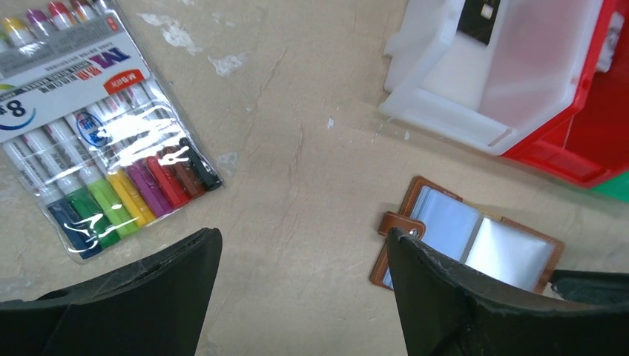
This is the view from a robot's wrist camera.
Centering the tool tip on the marker pack calls for a sideways translation of 13 centimetres to the left.
The depth of the marker pack is 20 centimetres.
